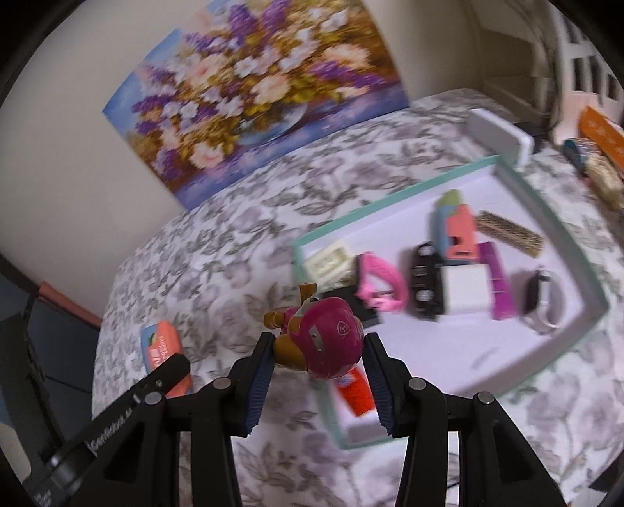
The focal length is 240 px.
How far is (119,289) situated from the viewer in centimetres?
60.3

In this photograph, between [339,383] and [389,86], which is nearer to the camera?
[339,383]

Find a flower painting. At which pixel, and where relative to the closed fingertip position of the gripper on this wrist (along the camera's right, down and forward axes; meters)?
(257,90), offset (-0.112, -0.389, 0.219)

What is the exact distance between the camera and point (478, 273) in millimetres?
173

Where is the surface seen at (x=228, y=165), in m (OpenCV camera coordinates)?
(-0.197, -0.244, 0.472)

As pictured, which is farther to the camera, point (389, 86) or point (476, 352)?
point (389, 86)

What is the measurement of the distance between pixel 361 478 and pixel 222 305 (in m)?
0.287

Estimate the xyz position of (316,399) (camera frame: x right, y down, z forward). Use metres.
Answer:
(0.000, 0.124, 0.217)

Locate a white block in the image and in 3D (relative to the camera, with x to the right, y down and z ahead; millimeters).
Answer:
(466, 293), at (126, 15, 172)

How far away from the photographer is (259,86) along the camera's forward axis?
1.123 ft

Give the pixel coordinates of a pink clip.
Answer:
(380, 285)

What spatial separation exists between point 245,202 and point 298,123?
195 millimetres

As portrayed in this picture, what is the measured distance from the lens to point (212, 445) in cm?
4.8

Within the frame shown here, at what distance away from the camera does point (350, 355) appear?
0.335ft

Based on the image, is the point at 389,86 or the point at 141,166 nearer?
the point at 389,86

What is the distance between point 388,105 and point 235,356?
514 millimetres

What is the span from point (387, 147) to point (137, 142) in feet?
1.792

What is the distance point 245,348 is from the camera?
28.1 centimetres

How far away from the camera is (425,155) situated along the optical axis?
0.981 ft

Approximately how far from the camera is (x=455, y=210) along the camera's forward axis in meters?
0.218
